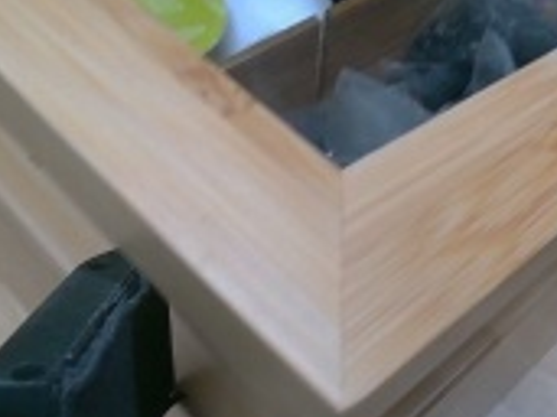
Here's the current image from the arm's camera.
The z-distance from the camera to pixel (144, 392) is 3in.
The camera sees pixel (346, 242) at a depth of 3in.
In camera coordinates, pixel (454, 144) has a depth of 4in.
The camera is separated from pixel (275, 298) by 3in.
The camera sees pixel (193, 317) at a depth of 3in.
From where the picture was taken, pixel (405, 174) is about 3in away.
